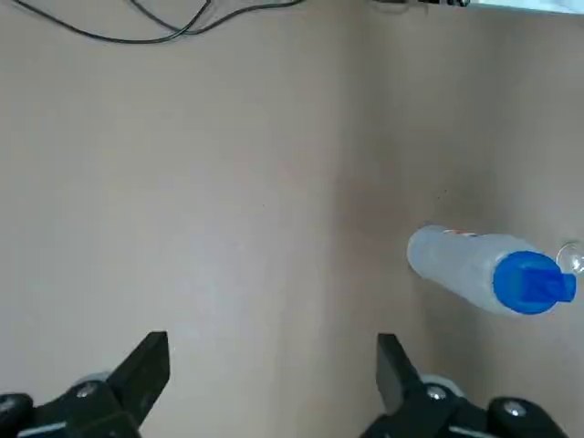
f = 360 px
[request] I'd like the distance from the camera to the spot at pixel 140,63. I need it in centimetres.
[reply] Close to 56.6 cm.
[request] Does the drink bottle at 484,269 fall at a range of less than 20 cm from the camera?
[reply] No
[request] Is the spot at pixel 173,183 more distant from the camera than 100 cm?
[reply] No
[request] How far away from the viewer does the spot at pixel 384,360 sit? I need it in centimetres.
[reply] I'd estimate 12.4 cm.
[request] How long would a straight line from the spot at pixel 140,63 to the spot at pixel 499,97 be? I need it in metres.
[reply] They're about 0.585 m apart.
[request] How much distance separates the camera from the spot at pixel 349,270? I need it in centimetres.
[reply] Maybe 58.6 cm.
